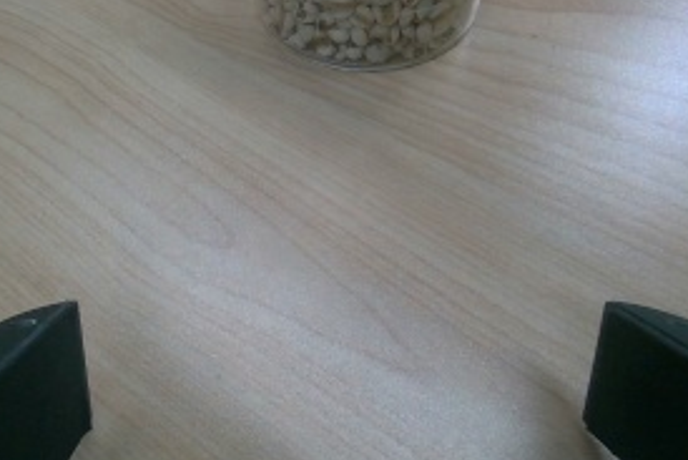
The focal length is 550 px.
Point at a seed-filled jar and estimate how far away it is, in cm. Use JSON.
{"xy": [375, 23], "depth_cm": 18.2}
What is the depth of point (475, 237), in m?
0.16
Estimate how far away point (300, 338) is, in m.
0.15
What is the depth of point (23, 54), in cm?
21.0
